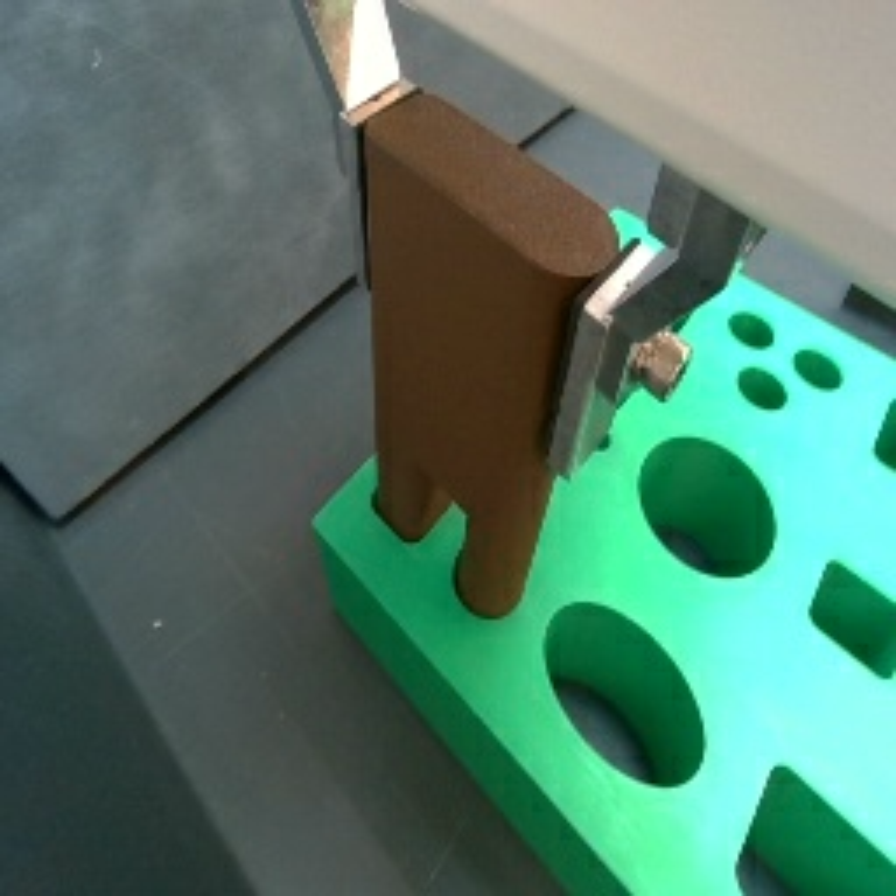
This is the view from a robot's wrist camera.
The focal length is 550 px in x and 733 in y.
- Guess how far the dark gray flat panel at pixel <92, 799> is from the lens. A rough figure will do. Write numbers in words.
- One hundred fifty-six millimetres.
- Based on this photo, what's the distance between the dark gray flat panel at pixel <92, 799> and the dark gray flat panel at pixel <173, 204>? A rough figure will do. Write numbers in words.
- Two hundred thirty-seven millimetres.
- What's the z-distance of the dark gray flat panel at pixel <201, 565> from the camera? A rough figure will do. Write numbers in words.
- Two hundred sixty-five millimetres.
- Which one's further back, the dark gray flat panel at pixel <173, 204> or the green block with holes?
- The dark gray flat panel.
